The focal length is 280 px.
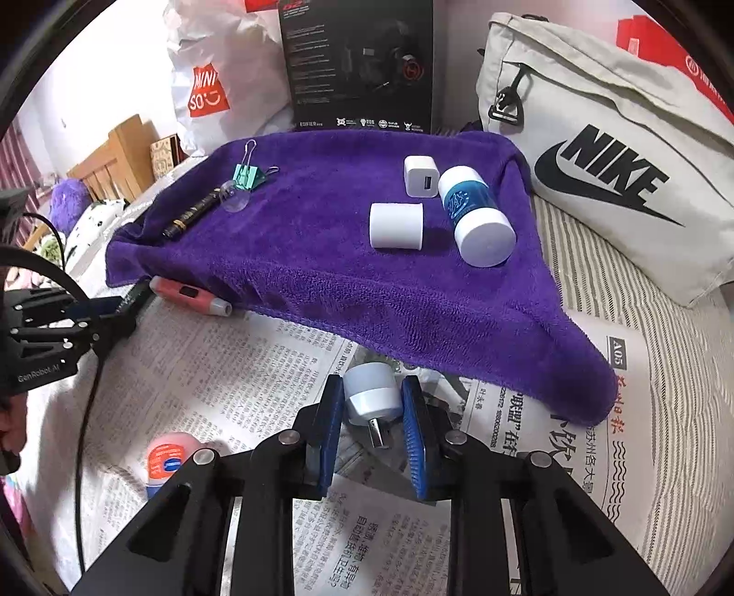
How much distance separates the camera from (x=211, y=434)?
115 millimetres

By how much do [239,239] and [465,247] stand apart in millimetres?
165

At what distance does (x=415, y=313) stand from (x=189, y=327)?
0.472 feet

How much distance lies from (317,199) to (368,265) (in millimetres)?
96

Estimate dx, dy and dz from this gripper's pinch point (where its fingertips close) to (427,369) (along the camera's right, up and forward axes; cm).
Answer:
(2.5, 0.8, 0.4)

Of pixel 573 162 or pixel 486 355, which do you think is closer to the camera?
pixel 486 355

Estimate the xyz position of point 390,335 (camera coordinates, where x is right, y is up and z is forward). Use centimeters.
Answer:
(0.8, -1.1, 12.7)

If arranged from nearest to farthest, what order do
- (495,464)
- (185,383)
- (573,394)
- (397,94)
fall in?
(495,464) < (573,394) < (185,383) < (397,94)

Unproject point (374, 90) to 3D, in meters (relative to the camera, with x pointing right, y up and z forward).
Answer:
(0.002, 0.285, 0.282)

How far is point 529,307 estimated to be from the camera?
104 mm

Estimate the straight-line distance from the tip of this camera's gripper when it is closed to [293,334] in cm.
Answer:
5.5

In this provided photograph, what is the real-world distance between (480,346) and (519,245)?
0.070 m

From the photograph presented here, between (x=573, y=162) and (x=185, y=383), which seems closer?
(x=185, y=383)

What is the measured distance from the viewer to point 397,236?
16.2 cm

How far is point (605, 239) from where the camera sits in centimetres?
18.9

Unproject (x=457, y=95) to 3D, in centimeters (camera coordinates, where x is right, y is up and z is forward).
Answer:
(12.4, 32.0, 31.3)

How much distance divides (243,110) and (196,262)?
32.1 centimetres

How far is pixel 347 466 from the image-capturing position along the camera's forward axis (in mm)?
108

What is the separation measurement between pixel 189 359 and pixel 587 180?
321 millimetres

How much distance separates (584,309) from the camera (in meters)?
0.147

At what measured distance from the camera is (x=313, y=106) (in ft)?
1.064

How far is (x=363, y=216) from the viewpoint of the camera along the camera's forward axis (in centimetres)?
20.2

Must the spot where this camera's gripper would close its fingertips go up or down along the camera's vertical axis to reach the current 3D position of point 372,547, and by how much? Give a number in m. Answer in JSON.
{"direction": "down", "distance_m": 0.058}

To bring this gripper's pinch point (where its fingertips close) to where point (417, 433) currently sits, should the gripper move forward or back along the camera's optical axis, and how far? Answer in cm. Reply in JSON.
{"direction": "back", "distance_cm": 4.7}

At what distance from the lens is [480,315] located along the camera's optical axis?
105 millimetres

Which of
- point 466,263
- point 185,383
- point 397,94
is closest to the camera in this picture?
point 185,383

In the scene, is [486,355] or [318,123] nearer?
[486,355]
